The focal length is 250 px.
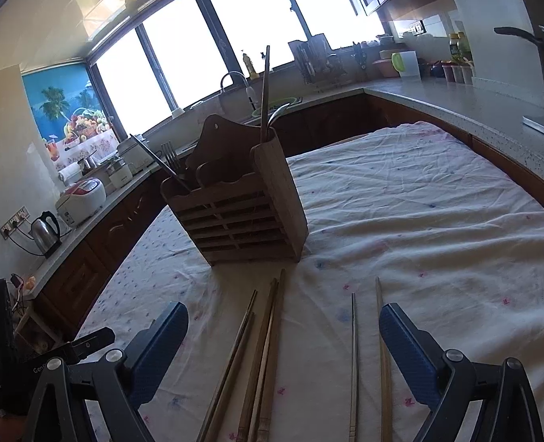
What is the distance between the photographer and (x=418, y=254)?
0.215m

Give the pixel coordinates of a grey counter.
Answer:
(488,121)

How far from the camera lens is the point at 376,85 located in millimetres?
1054

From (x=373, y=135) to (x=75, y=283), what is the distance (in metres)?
1.266

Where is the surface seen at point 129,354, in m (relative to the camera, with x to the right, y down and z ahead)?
(-0.051, 0.046, 0.066)

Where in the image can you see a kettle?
(48,232)

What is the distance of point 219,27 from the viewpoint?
5.065ft

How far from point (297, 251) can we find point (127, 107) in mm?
2548

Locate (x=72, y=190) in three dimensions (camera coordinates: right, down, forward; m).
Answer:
(-1.112, -0.186, 1.026)

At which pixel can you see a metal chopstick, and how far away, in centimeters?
(354,380), 14.5 centimeters

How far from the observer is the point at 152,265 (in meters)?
0.423

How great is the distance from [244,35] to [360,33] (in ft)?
3.029

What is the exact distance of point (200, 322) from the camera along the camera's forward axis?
0.257 metres

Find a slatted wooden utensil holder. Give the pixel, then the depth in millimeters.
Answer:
(245,216), 268 millimeters

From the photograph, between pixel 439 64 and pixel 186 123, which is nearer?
pixel 439 64

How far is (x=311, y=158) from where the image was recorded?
0.541m

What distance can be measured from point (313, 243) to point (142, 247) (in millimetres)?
426

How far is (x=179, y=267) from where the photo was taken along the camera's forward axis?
376mm

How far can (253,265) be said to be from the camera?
30.9cm

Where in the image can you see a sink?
(273,105)

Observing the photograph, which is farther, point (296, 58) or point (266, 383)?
point (296, 58)

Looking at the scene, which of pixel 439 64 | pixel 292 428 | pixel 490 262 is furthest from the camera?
pixel 439 64
